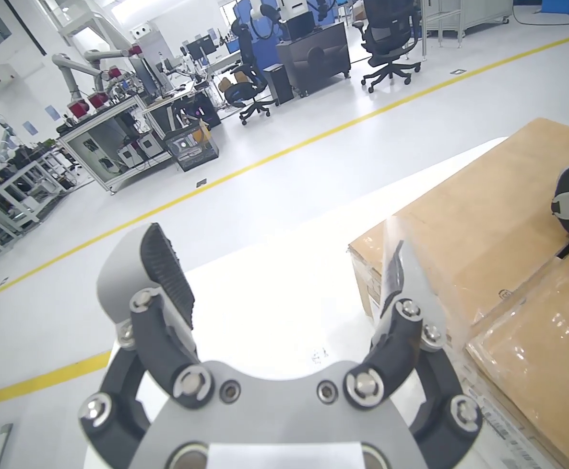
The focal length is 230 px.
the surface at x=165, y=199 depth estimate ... 2.339 m
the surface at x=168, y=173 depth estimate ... 2.856 m
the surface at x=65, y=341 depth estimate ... 1.348 m
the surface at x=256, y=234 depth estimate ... 1.496 m
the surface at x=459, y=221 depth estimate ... 0.214 m
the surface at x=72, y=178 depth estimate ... 4.007 m
